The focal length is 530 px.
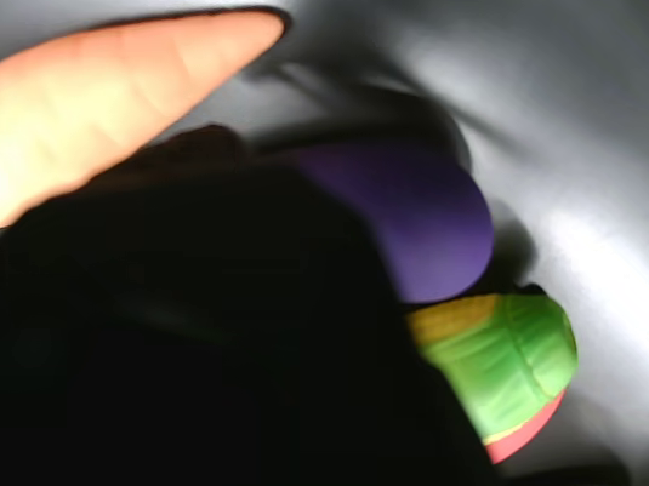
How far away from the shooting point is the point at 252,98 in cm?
14.6

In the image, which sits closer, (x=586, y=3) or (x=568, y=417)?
(x=586, y=3)

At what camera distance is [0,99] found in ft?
0.374

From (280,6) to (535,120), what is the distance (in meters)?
0.080

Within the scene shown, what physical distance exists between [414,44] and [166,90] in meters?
0.067

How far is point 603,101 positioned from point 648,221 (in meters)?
0.052

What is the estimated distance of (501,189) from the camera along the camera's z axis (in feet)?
0.509

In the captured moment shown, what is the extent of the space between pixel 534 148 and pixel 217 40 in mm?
96

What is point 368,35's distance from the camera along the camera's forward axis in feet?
0.434

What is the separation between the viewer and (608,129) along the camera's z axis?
0.138m

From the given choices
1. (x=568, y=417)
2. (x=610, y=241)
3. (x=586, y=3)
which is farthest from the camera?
(x=568, y=417)

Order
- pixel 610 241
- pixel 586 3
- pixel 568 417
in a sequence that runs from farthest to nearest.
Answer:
pixel 568 417, pixel 610 241, pixel 586 3

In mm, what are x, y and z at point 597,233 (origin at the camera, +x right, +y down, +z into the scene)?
(95, -3, 160)

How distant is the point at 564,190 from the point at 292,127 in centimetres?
8.8

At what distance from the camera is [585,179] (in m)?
0.150

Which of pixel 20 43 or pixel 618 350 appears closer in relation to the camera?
pixel 20 43

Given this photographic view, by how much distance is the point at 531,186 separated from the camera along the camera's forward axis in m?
0.153

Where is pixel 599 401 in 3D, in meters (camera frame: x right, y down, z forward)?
(0.135, 0.077, 0.213)

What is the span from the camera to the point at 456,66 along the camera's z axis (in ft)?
0.441

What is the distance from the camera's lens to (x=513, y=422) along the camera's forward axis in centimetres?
14.5

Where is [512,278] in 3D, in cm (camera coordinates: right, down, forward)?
(6.7, 1.3, 17.5)

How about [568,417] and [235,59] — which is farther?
[568,417]

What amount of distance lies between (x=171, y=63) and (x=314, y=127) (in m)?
0.047
